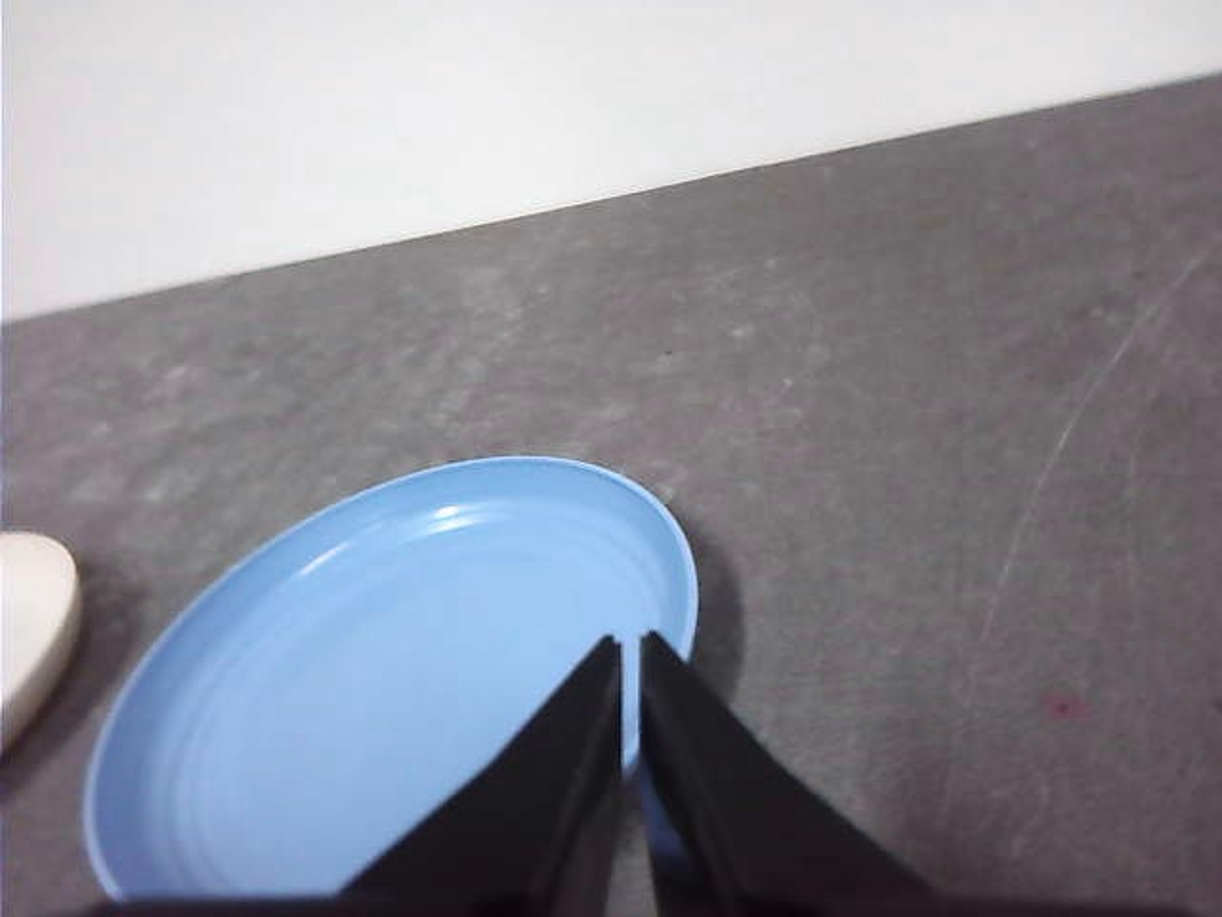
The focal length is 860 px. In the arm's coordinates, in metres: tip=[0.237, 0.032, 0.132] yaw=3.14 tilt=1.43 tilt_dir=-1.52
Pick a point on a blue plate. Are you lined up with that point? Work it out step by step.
Blue plate: at (384, 690)
Where the gripper would land if lowered vertically: below the picture
Gap right in the picture ≈ -0.121 m
Gap up in the picture ≈ 0.127 m
Picture right, in the arm's axes = (cos(yaw), sin(yaw)) = (cos(3.14), sin(3.14)) = (-1.000, 0.002)
Picture up, in the arm's axes = (-sin(yaw), cos(yaw)) = (-0.002, -1.000)
Move = gap right × picture right + gap up × picture up = -0.121 × (-1.000, 0.002) + 0.127 × (-0.002, -1.000) = (0.121, -0.127) m
New position = tip + move = (0.237, 0.032) + (0.121, -0.127) = (0.358, -0.095) m
Length of the move = √(0.121² + (-0.127)²) = 0.175 m
Lined up (within 0.02 m)? 0.175 ≥ 0.02, so no
